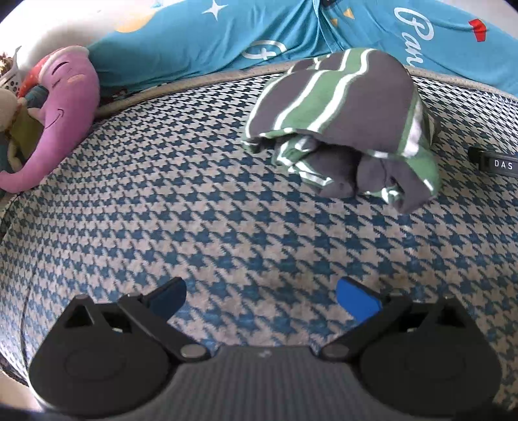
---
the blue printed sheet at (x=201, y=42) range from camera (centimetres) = 35
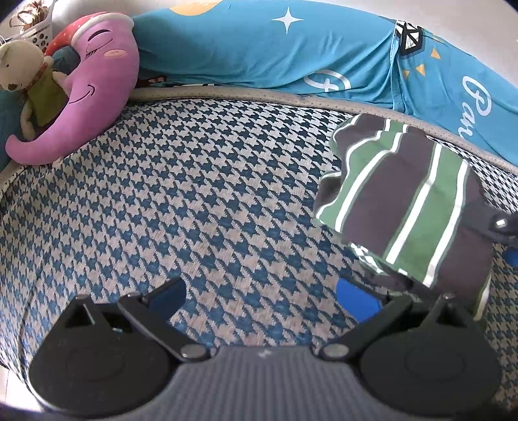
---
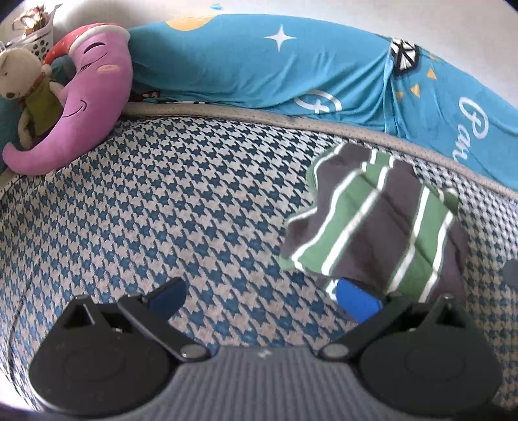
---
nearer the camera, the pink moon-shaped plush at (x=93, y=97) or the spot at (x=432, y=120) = pink moon-shaped plush at (x=93, y=97)
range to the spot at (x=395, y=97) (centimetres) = 30
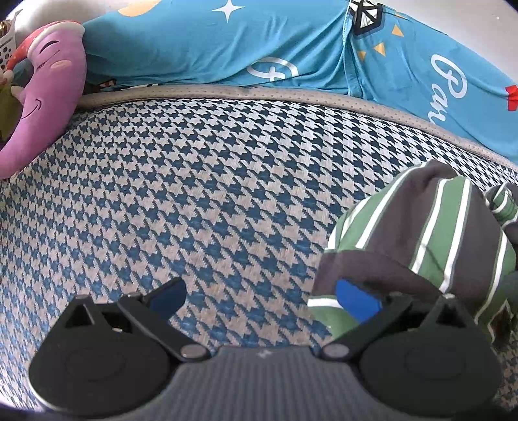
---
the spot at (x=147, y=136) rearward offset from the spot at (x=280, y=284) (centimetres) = 8
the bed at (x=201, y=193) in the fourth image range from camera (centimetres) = 23
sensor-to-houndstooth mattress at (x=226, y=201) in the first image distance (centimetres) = 21
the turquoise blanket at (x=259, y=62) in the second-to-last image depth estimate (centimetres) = 33
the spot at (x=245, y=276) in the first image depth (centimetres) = 17
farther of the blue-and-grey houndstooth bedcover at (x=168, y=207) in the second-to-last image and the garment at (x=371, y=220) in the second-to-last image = blue-and-grey houndstooth bedcover
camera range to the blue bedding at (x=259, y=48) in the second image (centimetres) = 32
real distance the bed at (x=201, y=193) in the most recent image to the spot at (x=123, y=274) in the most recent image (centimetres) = 11
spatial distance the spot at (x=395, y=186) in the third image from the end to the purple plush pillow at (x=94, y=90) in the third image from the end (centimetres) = 40
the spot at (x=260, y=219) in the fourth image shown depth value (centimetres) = 22
